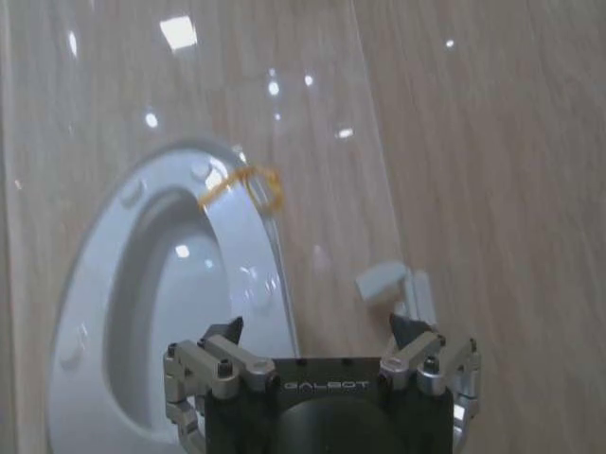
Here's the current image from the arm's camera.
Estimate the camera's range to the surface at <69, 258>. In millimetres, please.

831 millimeters

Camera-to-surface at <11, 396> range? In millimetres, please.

782 millimeters

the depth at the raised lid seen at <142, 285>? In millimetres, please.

541 millimeters

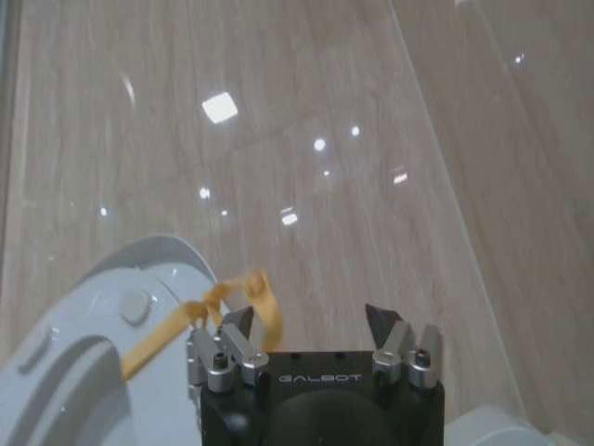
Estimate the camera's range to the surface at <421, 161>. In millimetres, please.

660 millimeters

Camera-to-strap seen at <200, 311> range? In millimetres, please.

294 millimeters

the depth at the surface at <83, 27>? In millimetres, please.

1023 millimeters

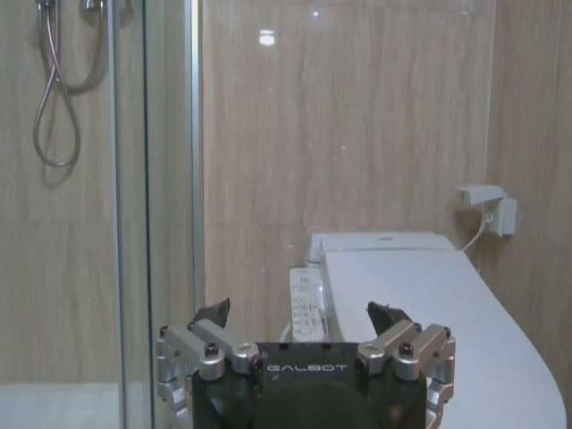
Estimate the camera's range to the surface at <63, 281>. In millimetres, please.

1031 millimeters

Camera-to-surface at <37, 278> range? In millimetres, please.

1027 millimeters

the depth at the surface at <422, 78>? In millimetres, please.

1051 millimeters

